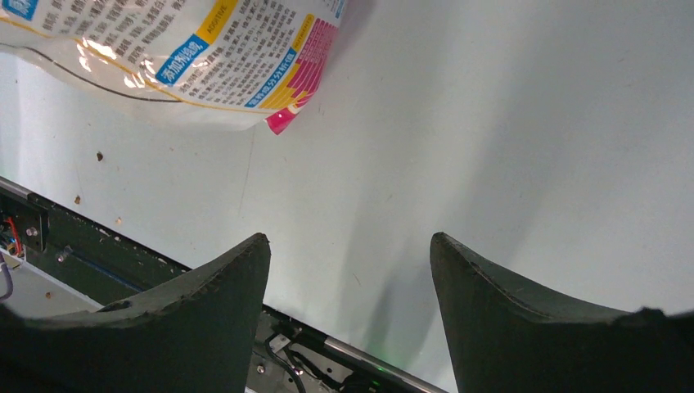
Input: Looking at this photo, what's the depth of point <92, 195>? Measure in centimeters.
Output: 46.3 centimeters
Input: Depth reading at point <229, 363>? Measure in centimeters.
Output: 10.1 centimeters
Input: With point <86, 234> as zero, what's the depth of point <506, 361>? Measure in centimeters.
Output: -40.7 centimeters
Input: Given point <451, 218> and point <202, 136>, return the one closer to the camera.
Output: Point <451, 218>
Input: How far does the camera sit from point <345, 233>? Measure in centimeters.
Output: 35.0 centimeters
